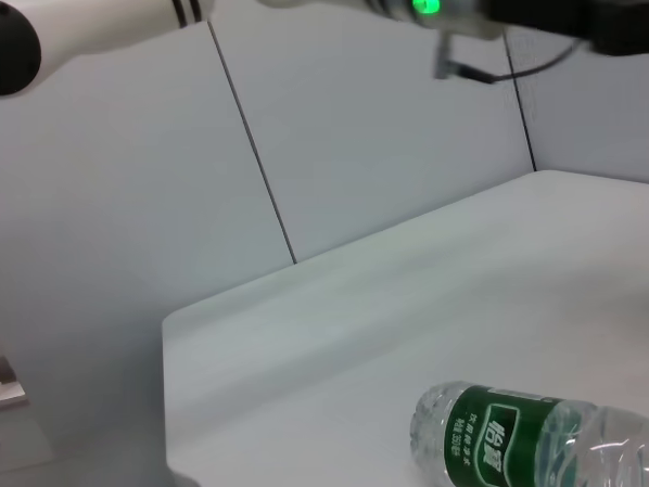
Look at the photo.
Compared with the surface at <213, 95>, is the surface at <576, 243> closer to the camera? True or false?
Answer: true
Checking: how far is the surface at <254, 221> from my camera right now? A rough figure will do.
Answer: 36 inches
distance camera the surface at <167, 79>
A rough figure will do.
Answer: 34 inches
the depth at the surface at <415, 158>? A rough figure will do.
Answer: 38 inches
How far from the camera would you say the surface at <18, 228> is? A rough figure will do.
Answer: 33 inches
